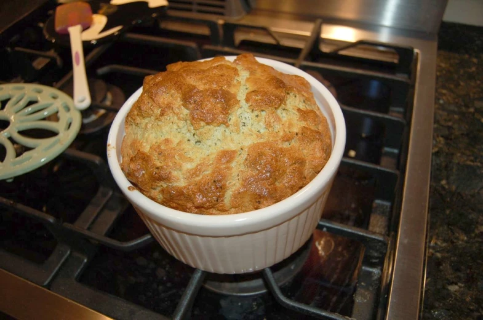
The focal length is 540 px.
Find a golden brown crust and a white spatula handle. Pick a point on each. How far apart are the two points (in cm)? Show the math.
Golden brown crust: pixel (224, 136), depth ≈ 46.0 cm
White spatula handle: pixel (79, 69), depth ≈ 61.0 cm
Offset in the image plane ≈ 18.8 cm
Depth offset = 61.0 - 46.0 = 15.0 cm
Straight-line distance = √(offset in the image plane² + depth offset²) = √(18.8² + 15.0²) = 24.1 cm
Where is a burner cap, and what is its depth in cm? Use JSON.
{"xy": [257, 277], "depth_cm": 52.8}
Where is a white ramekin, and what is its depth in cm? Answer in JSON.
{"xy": [238, 228], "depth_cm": 41.8}
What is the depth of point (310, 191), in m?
0.427
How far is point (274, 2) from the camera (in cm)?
74.9
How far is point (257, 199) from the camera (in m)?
0.433
